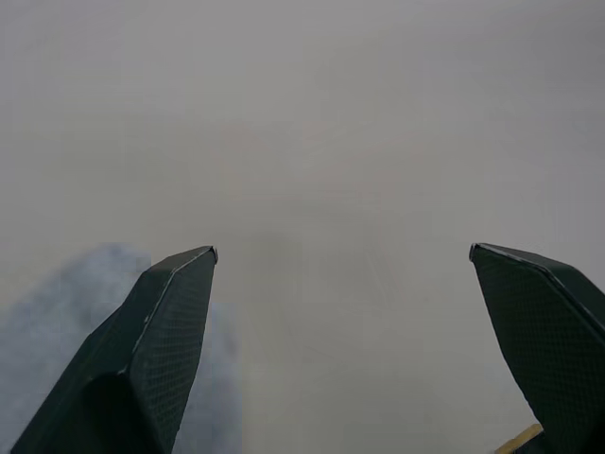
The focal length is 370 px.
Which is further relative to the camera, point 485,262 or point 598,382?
point 485,262

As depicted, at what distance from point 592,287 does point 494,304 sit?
0.97 inches

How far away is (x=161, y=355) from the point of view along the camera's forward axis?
0.064m

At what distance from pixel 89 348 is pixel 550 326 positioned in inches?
3.16

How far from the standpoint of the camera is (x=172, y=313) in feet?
0.226

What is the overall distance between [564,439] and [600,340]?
0.021 m

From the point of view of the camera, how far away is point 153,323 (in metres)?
0.061

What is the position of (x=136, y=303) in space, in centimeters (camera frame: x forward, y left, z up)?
(6.4, 2.8, -1.3)

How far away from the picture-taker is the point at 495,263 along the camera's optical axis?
0.288 ft

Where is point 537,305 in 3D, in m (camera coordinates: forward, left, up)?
(0.072, -0.046, -0.015)

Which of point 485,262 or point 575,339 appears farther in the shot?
point 485,262

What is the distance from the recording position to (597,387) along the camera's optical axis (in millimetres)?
58

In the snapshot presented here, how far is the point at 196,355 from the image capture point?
0.086m

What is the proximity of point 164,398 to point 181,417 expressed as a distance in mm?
12

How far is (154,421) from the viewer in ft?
0.198

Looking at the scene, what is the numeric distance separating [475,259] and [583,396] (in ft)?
0.141

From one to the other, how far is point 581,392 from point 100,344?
7.9 cm

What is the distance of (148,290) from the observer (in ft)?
0.219

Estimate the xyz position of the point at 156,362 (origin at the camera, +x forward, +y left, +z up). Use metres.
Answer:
(0.062, 0.024, -0.023)

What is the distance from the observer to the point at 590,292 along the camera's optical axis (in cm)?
6.4
